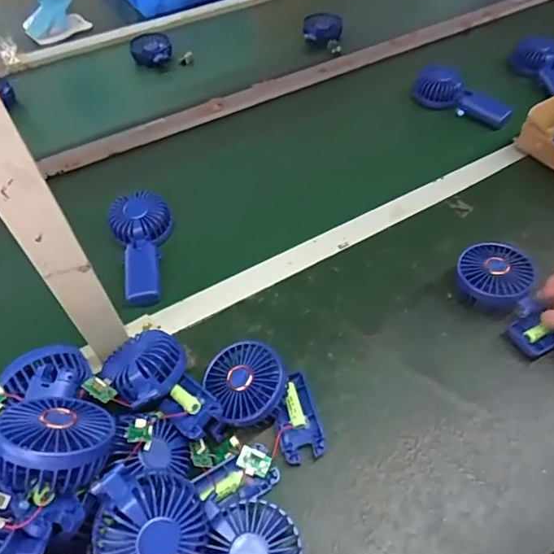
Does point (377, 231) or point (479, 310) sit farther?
point (377, 231)

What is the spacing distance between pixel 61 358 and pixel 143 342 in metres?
0.081

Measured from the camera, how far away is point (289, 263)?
25.46 inches

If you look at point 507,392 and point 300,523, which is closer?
point 300,523

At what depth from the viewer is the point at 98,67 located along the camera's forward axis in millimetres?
1020

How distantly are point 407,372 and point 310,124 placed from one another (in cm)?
51.8

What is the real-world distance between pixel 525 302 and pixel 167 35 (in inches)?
35.84

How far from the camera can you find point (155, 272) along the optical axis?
0.632 m

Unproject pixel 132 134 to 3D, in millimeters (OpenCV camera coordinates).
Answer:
(-248, -244, 816)

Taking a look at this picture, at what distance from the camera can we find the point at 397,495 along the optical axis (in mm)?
449

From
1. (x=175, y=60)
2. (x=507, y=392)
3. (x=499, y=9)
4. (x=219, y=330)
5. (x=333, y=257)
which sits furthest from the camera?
(x=499, y=9)

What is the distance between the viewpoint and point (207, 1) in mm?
1207

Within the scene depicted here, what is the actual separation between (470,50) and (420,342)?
91.7 cm

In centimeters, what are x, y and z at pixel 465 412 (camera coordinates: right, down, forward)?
(20.0, 14.3, 50.0)

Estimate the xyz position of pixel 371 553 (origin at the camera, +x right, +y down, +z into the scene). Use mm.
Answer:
(84, 245, 417)

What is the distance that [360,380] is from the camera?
52.8 centimetres

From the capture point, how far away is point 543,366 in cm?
52.4

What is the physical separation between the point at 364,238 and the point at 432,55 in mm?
688

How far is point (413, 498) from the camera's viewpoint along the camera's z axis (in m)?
0.446

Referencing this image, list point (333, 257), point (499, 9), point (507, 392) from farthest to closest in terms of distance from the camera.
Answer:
point (499, 9), point (333, 257), point (507, 392)

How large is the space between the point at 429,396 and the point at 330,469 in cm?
13.6

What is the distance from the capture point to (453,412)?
0.500 m

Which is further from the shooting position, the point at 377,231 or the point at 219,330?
the point at 377,231
